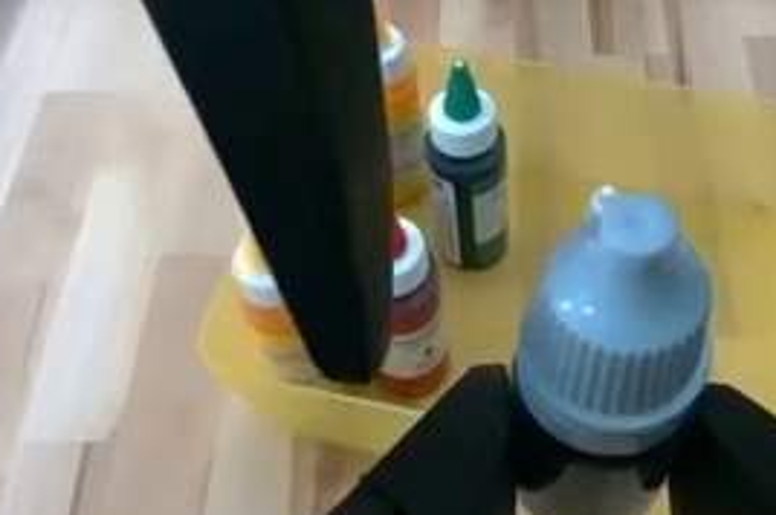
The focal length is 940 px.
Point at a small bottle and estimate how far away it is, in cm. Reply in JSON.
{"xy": [467, 149], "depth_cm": 38.4}
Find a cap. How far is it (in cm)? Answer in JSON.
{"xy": [615, 354], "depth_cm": 7.7}
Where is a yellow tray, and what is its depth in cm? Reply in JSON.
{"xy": [757, 166], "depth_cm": 47.2}
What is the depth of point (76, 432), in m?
0.407
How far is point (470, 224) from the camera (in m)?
0.420
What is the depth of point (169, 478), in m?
0.395
